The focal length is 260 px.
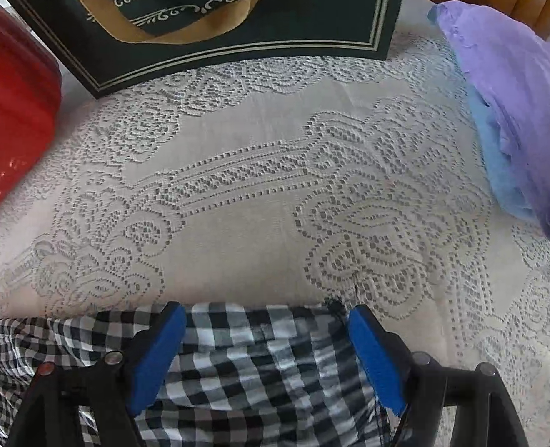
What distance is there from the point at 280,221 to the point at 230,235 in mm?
29

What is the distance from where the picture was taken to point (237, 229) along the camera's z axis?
0.469ft

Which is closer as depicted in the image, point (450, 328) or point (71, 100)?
point (450, 328)

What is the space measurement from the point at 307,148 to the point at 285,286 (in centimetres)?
8.3

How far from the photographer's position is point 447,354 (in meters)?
0.11

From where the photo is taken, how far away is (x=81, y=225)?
6.04 inches

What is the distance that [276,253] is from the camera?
0.451 feet

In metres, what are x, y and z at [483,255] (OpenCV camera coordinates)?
(0.136, 0.018, 0.124)

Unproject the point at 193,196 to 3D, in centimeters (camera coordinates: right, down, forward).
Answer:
(-4.9, -1.7, 15.0)

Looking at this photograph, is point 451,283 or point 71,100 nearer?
point 451,283

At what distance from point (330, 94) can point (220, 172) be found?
3.76 inches

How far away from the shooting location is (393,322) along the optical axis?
0.12m

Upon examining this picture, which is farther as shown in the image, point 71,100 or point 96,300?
point 71,100

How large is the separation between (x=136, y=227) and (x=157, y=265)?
0.100 ft

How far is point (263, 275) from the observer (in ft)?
0.44

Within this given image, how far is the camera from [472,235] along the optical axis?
5.07 inches

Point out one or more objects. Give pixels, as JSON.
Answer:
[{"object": "lace worktop", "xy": [265, 215]}]

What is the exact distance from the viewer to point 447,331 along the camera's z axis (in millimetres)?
116
